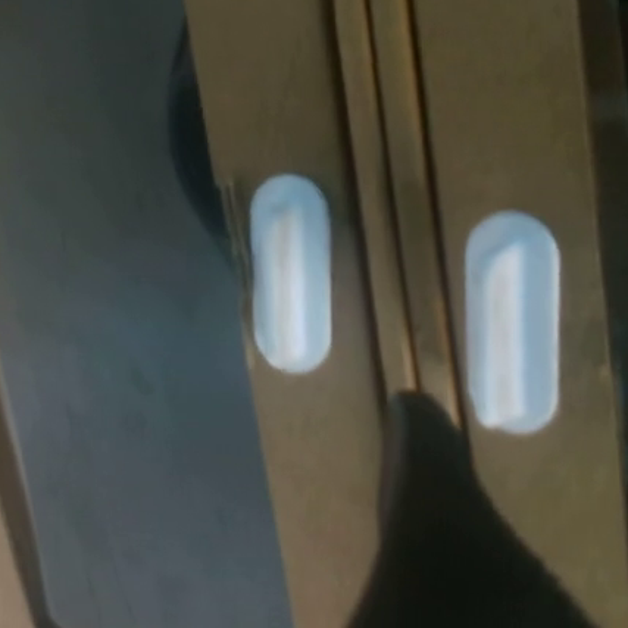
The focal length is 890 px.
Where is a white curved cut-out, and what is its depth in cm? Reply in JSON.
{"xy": [514, 259], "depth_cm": 14.8}
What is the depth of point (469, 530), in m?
0.079
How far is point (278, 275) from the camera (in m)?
0.166
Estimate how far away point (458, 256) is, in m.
0.157
